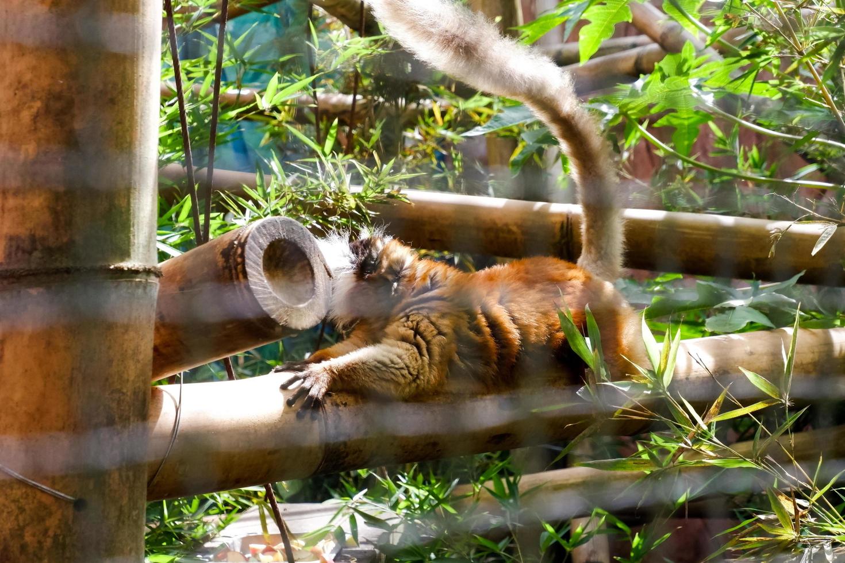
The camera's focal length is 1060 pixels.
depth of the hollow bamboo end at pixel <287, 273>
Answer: ~40.4 inches
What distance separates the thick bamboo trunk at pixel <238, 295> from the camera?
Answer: ~37.4 inches
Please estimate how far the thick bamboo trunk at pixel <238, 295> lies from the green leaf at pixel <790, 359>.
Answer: ~23.5 inches
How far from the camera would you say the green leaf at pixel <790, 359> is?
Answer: ~45.0 inches
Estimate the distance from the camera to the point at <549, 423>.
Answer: ~48.1 inches
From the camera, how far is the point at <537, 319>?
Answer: ~51.4 inches
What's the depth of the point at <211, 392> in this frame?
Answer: ~40.4 inches
